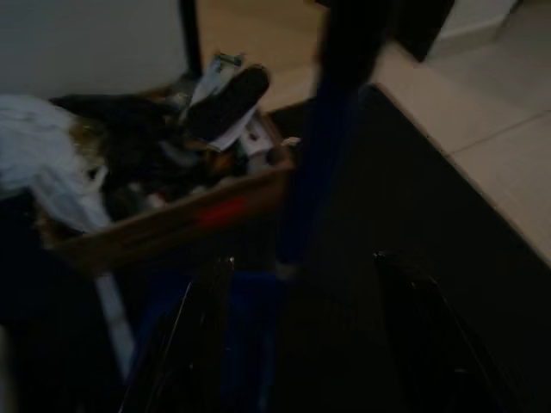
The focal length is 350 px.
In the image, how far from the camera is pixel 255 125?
0.731 meters

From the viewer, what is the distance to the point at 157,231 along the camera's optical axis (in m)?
0.628

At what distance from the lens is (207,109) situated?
28.00 inches

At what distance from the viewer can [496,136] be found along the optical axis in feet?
3.459

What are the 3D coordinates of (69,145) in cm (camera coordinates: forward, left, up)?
(55.7, 32.7, 8.4)

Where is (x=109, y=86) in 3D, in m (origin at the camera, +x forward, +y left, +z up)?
(0.682, 0.321, 0.218)

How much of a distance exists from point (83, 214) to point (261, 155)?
337 mm

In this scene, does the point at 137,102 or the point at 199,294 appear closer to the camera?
the point at 199,294

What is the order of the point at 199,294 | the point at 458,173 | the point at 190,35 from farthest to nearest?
the point at 458,173 > the point at 190,35 > the point at 199,294

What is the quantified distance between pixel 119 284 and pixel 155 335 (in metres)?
0.664

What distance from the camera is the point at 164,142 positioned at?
63.0 centimetres

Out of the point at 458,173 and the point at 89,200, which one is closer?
the point at 89,200

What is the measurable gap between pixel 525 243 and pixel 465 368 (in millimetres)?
923

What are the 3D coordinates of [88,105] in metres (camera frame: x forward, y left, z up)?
(0.622, 0.331, 0.165)

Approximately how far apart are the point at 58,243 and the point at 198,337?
1.757 ft

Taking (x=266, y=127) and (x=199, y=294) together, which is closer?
(x=199, y=294)

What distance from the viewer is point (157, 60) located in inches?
27.22

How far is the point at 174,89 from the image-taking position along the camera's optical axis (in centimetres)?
74.4

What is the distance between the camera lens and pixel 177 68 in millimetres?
729

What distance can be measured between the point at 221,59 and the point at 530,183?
34.65 inches

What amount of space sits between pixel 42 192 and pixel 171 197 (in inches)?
8.18

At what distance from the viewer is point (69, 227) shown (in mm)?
586

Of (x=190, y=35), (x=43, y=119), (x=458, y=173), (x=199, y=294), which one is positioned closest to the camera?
(x=199, y=294)
